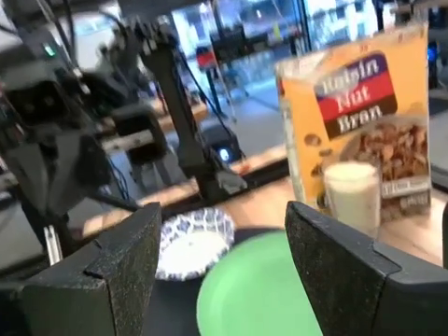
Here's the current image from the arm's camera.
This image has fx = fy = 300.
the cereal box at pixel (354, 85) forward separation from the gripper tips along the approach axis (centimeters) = 37.8
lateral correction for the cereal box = right
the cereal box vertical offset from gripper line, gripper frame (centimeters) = up: 1.0
